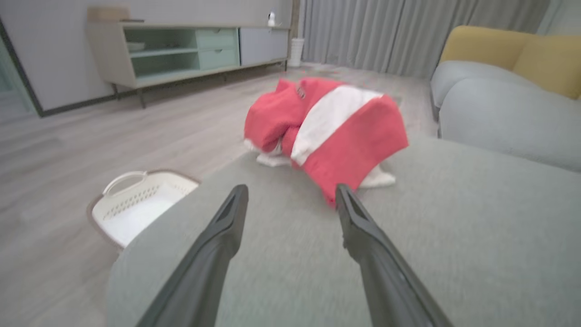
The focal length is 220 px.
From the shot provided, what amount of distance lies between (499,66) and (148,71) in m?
3.10

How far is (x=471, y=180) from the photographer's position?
28.2 cm

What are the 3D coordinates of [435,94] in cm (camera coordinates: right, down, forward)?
(113.3, -62.3, 172.1)

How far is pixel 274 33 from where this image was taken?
2.39 m

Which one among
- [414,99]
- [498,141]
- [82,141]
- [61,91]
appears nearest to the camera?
[498,141]

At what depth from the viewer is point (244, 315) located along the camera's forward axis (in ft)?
0.52

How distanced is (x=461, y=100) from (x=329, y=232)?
1.18 metres

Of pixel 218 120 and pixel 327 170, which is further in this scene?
pixel 218 120

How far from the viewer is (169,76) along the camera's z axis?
61.57 inches

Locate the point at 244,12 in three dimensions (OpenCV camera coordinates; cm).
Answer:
(-51.5, -176.5, 238.9)

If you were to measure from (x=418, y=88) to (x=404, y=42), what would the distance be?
3.297 feet

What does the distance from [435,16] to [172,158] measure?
3561 millimetres

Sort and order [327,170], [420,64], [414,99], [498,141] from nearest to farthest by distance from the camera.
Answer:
1. [327,170]
2. [498,141]
3. [414,99]
4. [420,64]

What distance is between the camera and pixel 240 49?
2029mm

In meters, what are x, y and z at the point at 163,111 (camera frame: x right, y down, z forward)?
(-0.848, -0.413, 1.452)

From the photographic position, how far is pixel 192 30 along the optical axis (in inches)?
62.70

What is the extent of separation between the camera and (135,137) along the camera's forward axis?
1136 millimetres

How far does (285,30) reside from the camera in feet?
8.35

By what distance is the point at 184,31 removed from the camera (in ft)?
5.32

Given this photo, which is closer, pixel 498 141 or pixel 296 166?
pixel 296 166

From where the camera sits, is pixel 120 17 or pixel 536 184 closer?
pixel 536 184

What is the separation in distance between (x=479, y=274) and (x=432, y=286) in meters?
0.04

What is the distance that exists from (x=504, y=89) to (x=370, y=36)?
2799mm
